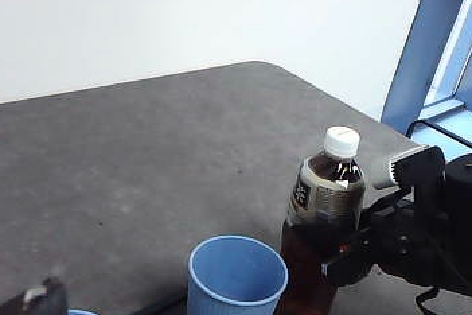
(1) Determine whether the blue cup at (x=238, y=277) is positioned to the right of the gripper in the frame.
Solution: no
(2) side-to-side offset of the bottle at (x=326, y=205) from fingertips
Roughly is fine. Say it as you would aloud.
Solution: right by three centimetres
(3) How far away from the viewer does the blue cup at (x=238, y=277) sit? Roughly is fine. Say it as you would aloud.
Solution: fifty-five centimetres
